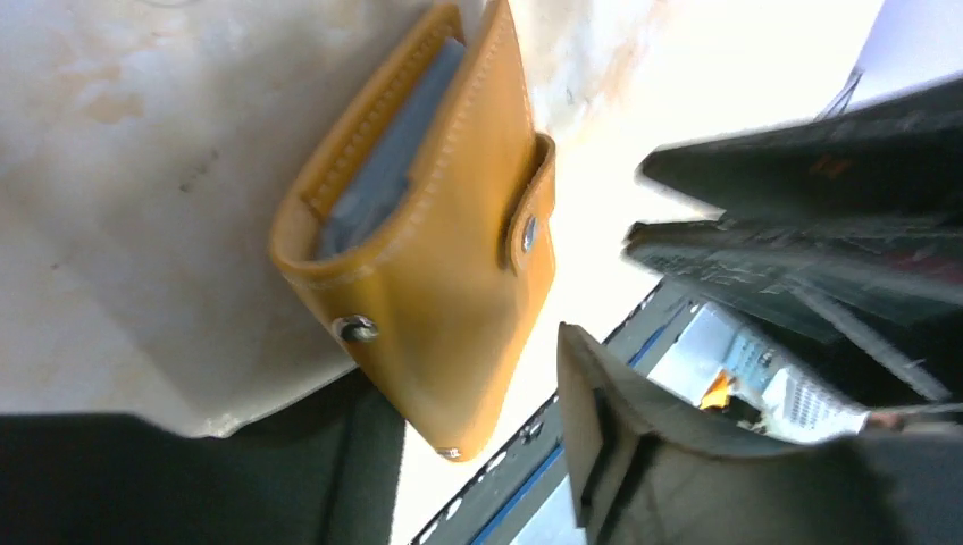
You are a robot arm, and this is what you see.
What's the lateral misalignment of the card holder located at (412, 254) relative to the jaws in meters?

left: 0.013 meters

fingertips—the metal stud located at (356, 328) distance in meters?

0.073 meters

